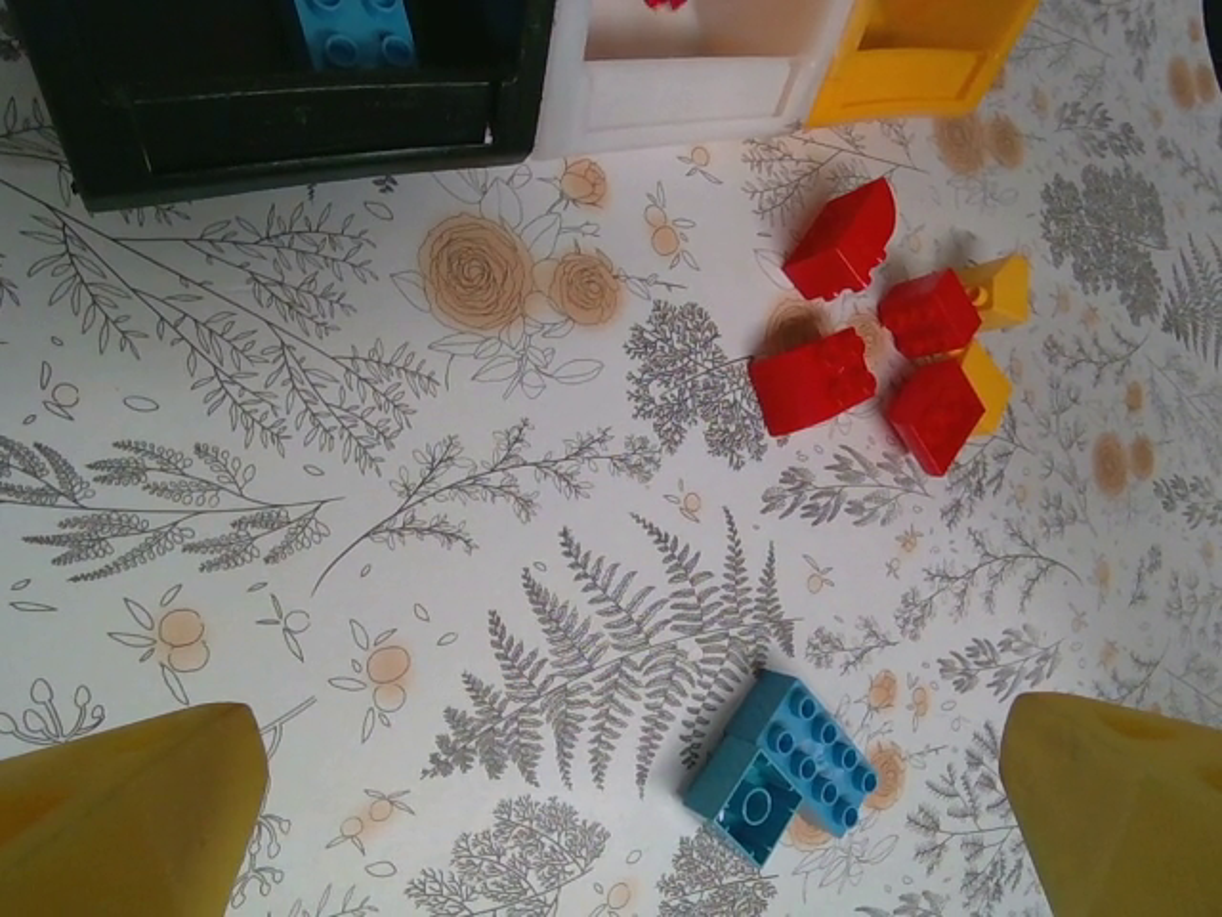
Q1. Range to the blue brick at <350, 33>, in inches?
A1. 8.3 inches.

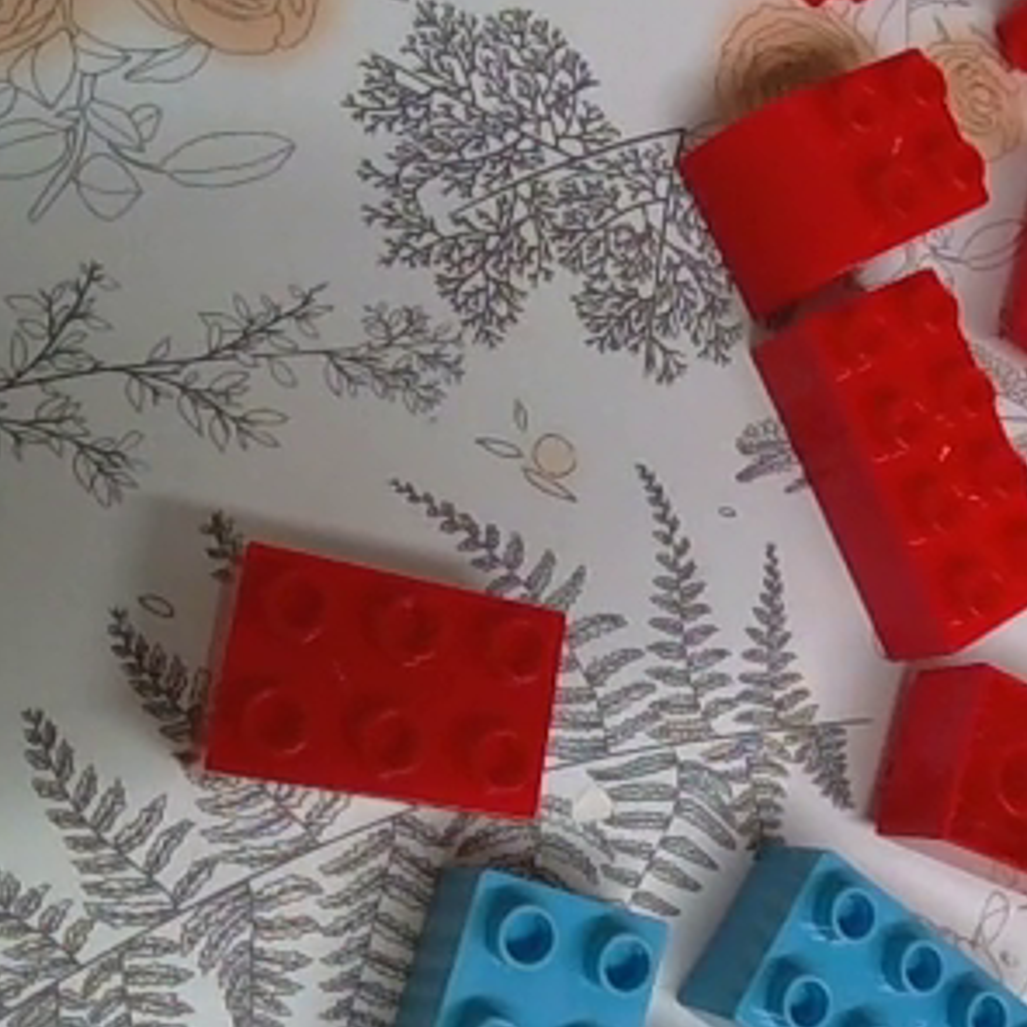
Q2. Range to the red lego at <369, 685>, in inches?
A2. 7.4 inches.

